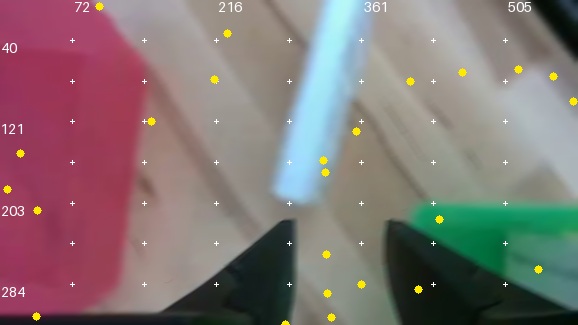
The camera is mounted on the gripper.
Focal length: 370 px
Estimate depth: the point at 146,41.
The point at 146,41 sits about 0.265 m away.
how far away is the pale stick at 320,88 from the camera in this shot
Roughly 0.158 m.
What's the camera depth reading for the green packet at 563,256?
Roughly 0.156 m.
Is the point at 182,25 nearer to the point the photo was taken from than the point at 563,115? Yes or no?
no
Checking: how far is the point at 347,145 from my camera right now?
Depth: 0.238 m.
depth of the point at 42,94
0.269 m.
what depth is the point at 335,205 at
0.235 m.
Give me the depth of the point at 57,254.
Estimated at 0.256 m.
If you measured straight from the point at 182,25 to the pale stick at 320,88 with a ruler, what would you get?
Roughly 0.149 m.
